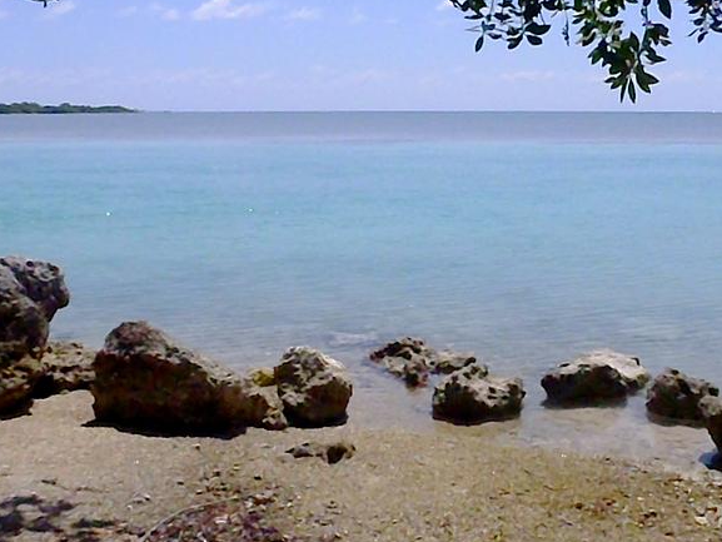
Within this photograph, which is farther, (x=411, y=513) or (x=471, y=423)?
(x=471, y=423)

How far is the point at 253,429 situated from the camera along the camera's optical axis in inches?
329

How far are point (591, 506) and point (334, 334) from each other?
7.48 metres

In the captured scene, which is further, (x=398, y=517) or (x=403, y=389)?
(x=403, y=389)

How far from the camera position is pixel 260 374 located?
10.6 meters

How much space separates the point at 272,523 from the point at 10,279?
383 centimetres

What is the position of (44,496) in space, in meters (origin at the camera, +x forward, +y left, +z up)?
(6.16, 1.90, -1.36)

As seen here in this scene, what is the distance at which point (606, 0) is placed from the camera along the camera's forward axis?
3964mm

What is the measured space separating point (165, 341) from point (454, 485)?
107 inches

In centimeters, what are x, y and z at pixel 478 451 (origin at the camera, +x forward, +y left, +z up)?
(820, -98, -150)

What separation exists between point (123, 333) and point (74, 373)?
1358mm

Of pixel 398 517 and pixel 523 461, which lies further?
pixel 523 461

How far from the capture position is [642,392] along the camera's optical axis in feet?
34.3

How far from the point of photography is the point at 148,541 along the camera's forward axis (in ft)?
17.6

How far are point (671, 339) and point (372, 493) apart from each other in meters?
7.74

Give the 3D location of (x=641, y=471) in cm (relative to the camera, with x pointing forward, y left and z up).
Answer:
(771, -222, -159)

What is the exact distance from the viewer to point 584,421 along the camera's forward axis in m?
9.62

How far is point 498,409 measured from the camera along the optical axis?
31.4 feet

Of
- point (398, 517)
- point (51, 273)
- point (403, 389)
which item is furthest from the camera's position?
point (403, 389)

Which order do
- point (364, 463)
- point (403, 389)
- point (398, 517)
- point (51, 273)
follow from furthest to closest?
point (403, 389)
point (51, 273)
point (364, 463)
point (398, 517)

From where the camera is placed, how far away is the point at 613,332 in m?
13.6

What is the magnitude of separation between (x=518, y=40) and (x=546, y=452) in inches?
200

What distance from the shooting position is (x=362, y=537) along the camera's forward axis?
5.75 m
